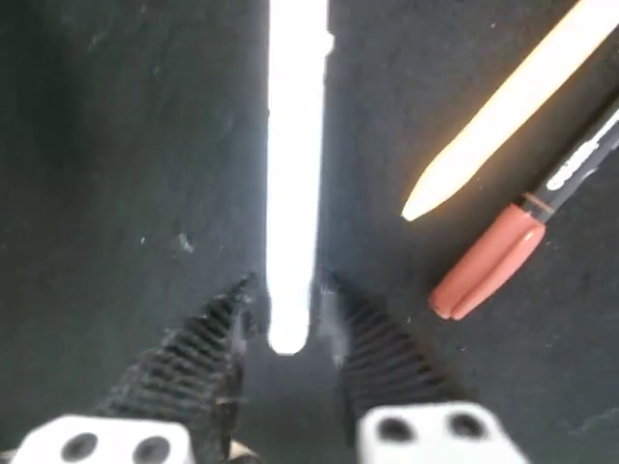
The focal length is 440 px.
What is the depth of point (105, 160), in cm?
13.0
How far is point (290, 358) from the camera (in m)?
0.16
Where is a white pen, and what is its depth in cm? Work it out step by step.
Pixel: (293, 184)
Endpoints: (267, 176), (319, 177)
Apparent size = √((319 − 267)² + (177 − 176)²) = 52 px
Actual size ≈ 1.4 cm
Distance = focal length × actual size ÷ apparent size = 440 × 1.4 ÷ 52 = 11.8 cm
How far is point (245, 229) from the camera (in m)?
0.14
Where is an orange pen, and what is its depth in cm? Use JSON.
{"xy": [513, 117], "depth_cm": 12.2}
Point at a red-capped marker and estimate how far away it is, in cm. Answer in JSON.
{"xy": [488, 265], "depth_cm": 13.5}
